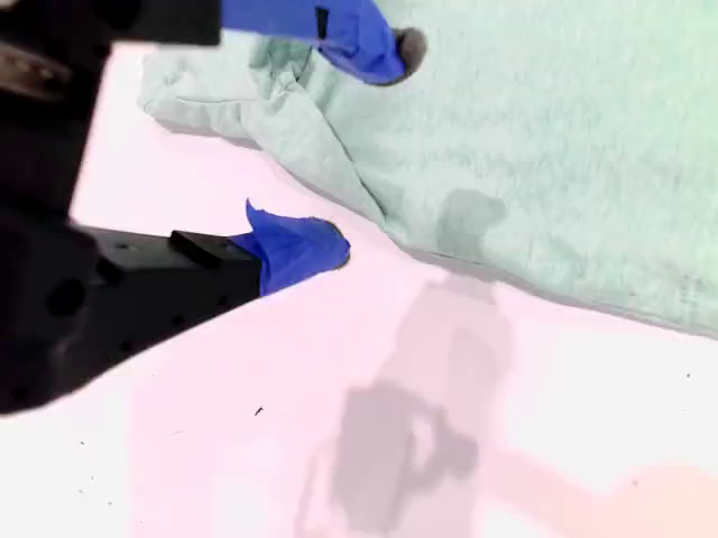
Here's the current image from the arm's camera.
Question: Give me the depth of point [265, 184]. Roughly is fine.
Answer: 208 mm

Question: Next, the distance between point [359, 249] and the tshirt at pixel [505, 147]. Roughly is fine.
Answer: 70 mm

